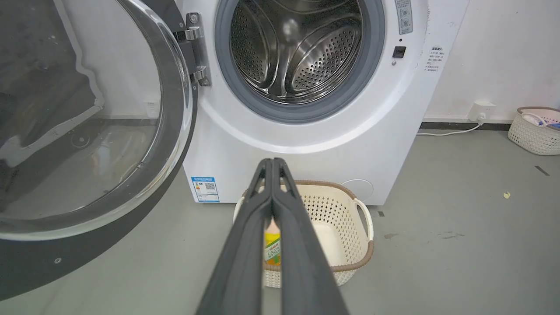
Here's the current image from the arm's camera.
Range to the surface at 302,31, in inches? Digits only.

28.3

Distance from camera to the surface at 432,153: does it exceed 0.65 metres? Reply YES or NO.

YES

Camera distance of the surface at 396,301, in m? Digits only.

0.486

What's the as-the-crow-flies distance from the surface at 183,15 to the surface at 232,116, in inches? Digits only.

8.8

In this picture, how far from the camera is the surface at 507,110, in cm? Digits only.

103.6

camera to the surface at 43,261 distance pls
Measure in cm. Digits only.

25.8

